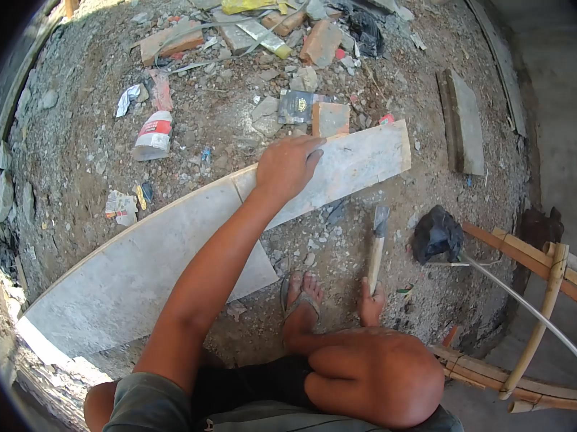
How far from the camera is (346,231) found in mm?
563

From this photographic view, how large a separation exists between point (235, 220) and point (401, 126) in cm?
41.4

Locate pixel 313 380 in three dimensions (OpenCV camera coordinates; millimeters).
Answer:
(31, 243, 259)

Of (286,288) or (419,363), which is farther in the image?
(286,288)

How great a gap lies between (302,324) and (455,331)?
87.1cm

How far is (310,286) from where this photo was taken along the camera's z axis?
0.537 metres

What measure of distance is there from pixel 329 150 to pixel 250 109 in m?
0.213

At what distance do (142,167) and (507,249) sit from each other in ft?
3.781

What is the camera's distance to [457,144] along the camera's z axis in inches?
23.37

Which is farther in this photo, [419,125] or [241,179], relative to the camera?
[419,125]

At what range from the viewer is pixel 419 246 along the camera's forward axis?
0.549 meters

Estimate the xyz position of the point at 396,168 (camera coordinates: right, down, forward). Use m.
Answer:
(0.251, -0.112, 0.470)

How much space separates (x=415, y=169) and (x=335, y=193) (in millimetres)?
333

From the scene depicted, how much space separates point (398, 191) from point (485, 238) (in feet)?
1.478

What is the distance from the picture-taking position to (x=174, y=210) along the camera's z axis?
0.372m

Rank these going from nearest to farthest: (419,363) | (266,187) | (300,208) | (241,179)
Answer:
(419,363) < (266,187) < (241,179) < (300,208)

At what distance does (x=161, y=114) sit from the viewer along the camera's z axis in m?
0.392

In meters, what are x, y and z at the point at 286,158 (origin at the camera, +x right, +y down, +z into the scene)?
(-0.005, -0.093, 0.352)

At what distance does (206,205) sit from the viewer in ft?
1.258

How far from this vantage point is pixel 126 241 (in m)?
0.354

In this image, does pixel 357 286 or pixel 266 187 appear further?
pixel 357 286

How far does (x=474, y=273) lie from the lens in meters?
0.781

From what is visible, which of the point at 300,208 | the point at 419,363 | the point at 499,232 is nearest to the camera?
the point at 419,363
